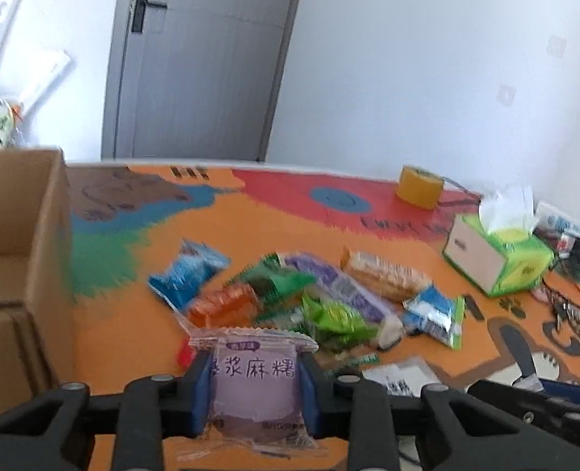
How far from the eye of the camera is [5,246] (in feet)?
0.895

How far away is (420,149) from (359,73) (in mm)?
443

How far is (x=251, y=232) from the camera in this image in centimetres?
43.7

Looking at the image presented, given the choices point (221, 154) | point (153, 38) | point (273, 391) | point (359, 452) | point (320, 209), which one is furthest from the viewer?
point (221, 154)

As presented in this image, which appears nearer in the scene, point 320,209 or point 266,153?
point 320,209

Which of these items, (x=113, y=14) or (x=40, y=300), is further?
(x=113, y=14)

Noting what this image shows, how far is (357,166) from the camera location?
57.54 inches

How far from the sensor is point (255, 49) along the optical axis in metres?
1.874

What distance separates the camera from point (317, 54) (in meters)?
1.679

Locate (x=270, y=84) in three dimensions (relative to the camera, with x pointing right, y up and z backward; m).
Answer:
(-0.088, 0.783, -2.004)

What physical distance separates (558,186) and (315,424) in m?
0.927

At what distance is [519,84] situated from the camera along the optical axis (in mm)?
845

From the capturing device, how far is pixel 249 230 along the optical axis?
17.30 inches

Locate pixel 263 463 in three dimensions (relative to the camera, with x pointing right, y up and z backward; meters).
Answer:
(-0.012, -0.119, -0.189)

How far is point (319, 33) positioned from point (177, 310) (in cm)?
169.1

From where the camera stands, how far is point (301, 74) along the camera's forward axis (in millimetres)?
1809

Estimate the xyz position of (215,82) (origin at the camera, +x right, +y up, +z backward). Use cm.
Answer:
(-35.0, 75.6, -187.3)

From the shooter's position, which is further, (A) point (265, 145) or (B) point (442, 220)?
(A) point (265, 145)

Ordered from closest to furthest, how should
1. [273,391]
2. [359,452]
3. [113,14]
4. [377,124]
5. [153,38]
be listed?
[359,452]
[273,391]
[377,124]
[113,14]
[153,38]

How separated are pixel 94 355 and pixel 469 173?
1028 mm

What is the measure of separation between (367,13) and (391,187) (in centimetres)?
99.3

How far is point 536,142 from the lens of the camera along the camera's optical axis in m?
0.822

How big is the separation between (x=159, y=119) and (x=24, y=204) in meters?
1.719
